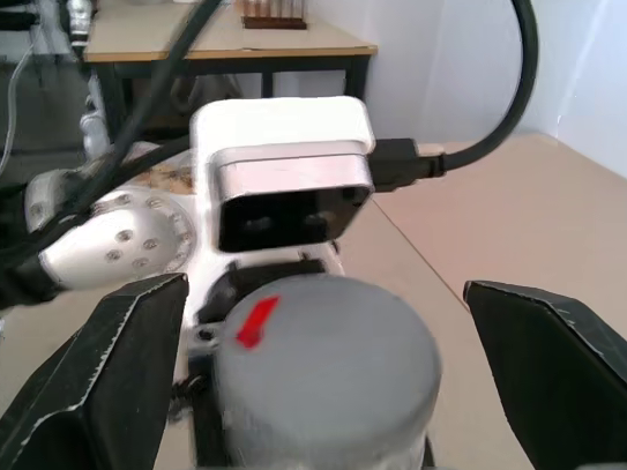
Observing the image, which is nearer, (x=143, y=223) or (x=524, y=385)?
(x=524, y=385)

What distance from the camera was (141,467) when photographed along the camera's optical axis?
0.070 metres

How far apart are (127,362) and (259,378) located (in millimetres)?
30

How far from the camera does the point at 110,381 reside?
61 mm

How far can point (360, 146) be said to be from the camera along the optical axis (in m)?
0.122

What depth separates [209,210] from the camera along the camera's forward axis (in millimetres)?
122

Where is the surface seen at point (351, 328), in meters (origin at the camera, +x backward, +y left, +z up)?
(-0.103, -0.009, -0.021)

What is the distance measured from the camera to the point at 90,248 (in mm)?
213

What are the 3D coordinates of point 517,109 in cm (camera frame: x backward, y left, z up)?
(-15.3, -6.7, 4.1)

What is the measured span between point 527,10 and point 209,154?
4.14 inches

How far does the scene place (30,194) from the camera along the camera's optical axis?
211mm

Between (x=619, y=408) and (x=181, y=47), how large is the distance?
0.117m

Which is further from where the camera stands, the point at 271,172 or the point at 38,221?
the point at 38,221

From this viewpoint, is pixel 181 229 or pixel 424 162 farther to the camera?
pixel 181 229

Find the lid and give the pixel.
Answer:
[322,355]

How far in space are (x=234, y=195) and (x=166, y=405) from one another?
0.049m

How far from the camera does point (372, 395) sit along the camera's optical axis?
88mm

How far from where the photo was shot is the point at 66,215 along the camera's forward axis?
0.545 ft
